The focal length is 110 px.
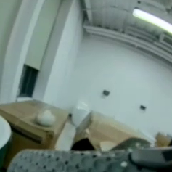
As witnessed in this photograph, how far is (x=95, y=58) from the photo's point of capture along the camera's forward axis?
11.079 feet

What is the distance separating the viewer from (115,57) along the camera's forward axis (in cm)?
336.5

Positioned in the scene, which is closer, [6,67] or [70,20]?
[6,67]

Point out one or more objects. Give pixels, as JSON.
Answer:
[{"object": "mat", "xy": [81, 164]}]

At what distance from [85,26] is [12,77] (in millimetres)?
2702

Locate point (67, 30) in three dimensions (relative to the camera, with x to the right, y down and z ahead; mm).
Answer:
(-294, -1058, 2075)

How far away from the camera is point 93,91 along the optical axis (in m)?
3.30

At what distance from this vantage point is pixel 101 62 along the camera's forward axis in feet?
11.03

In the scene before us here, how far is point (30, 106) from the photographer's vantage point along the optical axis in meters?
0.91

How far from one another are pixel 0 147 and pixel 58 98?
2.47 m

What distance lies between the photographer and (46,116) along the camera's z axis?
640 millimetres

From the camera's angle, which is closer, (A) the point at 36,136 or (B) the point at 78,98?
(A) the point at 36,136

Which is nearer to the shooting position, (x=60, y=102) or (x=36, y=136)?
(x=36, y=136)

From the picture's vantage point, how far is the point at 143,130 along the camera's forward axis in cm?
313.2

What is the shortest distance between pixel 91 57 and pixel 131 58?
1.15m

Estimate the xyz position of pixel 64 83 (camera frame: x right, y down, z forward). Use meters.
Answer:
(-0.553, -0.087, 2.894)

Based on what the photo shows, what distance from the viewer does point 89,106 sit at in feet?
10.66

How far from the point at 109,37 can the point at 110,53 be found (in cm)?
47.2
